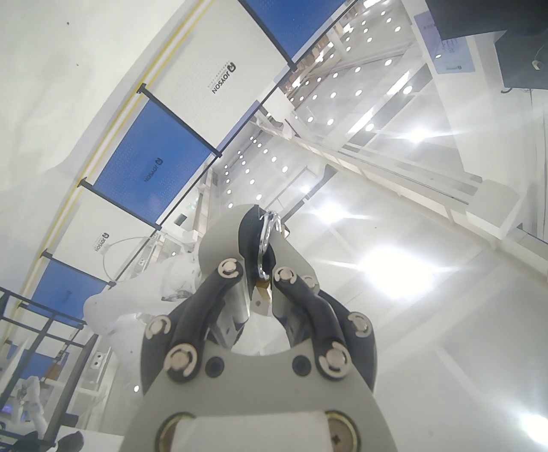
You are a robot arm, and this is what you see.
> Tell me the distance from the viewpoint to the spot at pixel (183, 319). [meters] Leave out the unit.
0.07
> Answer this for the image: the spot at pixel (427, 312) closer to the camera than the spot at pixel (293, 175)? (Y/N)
Y.
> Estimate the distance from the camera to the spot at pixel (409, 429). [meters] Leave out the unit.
2.63
